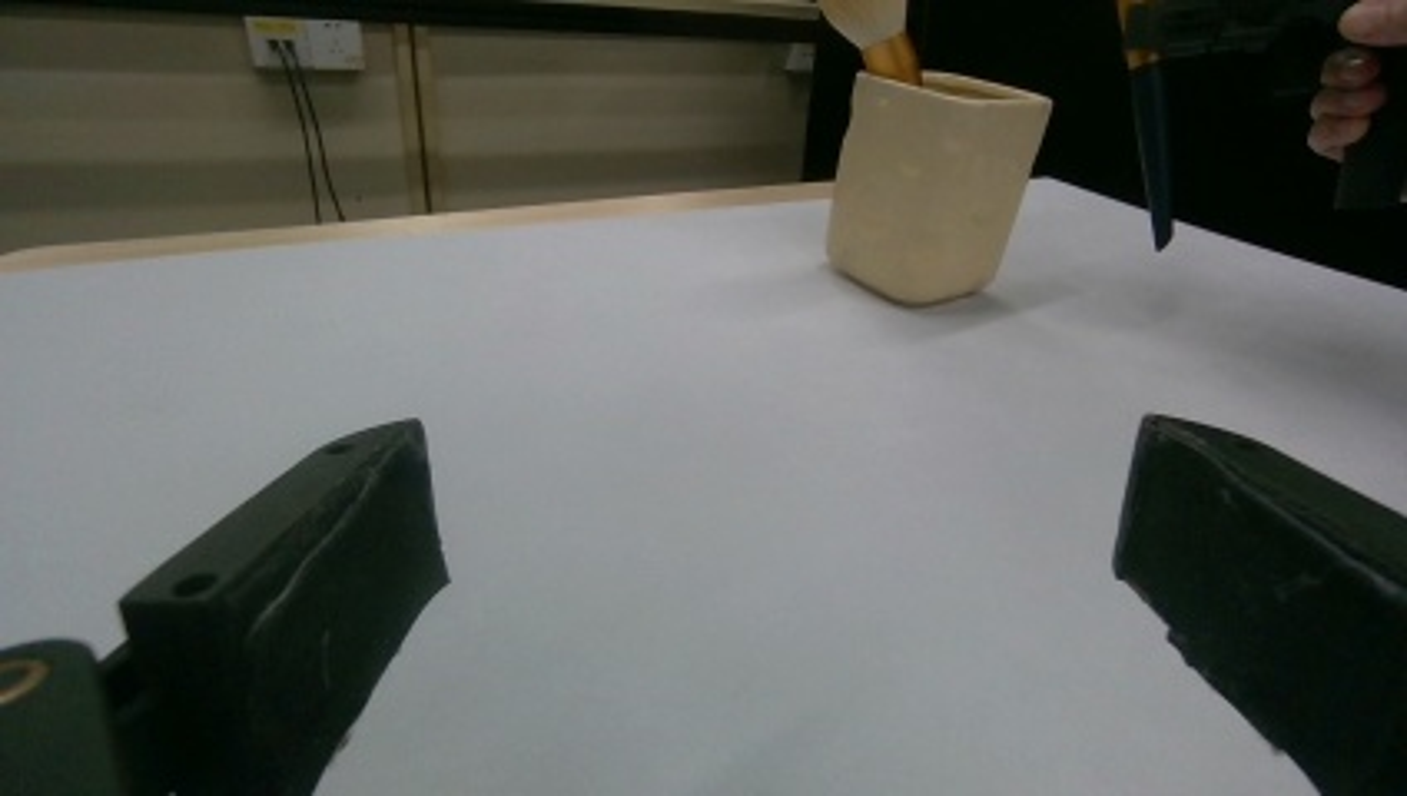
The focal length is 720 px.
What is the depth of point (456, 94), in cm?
141.3
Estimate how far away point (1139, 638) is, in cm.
21.2
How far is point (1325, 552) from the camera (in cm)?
6.5
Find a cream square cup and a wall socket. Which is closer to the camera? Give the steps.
Cream square cup: pixel (940, 147), depth ≈ 34.6 cm
Wall socket: pixel (323, 41), depth ≈ 122.7 cm
Depths: 34.6 < 122.7
Closer to the camera: cream square cup
